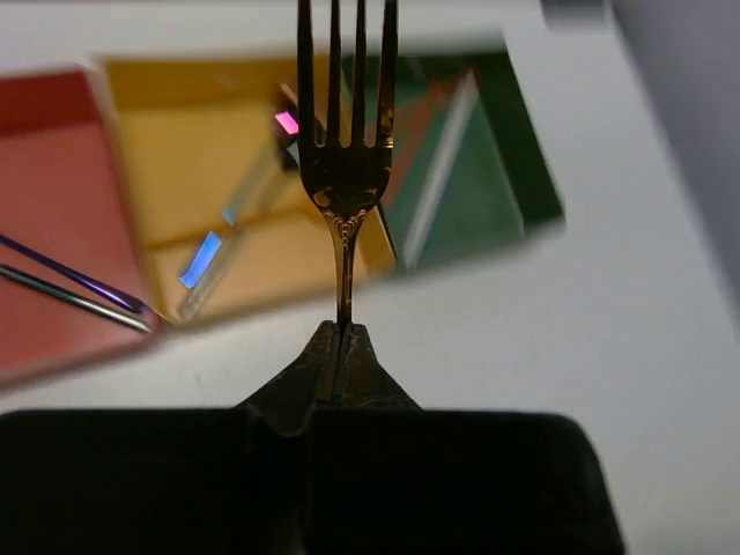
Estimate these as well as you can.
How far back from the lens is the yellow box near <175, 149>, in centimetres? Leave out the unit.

39.1

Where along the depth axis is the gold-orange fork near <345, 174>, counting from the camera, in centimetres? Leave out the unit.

14.1

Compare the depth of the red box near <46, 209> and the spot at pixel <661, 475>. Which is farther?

spot at pixel <661, 475>

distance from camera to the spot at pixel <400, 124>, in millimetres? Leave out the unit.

463

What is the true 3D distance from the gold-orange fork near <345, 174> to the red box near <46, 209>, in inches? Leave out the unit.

12.6

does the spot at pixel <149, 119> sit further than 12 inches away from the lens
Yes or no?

Yes.

